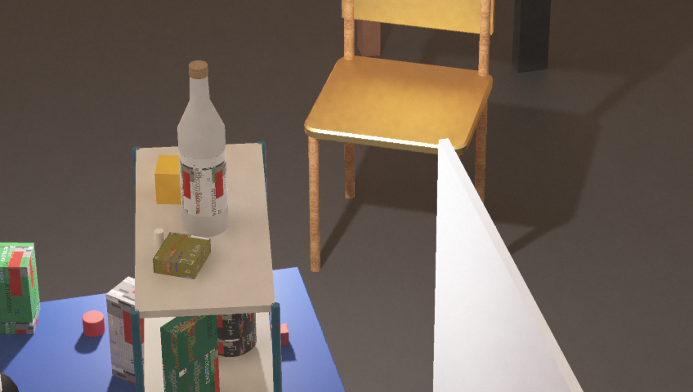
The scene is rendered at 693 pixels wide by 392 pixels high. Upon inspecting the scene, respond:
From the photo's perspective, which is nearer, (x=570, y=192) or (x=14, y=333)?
(x=14, y=333)

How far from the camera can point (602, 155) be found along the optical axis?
6.41 meters

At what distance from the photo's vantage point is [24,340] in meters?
4.20

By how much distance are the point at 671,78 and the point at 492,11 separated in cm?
119.6

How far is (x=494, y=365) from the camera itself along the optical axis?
4.14 metres

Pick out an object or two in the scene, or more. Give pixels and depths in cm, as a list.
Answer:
- bottle (202, 160): 343.5 cm
- cylinder (93, 323): 419.2 cm

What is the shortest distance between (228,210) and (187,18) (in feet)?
11.92

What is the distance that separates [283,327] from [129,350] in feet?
1.05

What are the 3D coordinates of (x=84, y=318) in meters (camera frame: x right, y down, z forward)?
(-0.511, 0.240, 4.203)

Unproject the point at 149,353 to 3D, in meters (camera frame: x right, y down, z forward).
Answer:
(-0.338, 0.270, 3.698)

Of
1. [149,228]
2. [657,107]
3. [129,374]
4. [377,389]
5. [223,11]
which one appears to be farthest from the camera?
[223,11]

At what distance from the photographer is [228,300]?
11.041 feet

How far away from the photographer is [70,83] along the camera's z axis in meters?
6.79

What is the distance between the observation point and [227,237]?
351.5cm

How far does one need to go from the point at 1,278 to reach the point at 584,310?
2.07 meters

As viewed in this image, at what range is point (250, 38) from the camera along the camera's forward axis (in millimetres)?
7027

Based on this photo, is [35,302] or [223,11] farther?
[223,11]

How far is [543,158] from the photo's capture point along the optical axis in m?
6.40
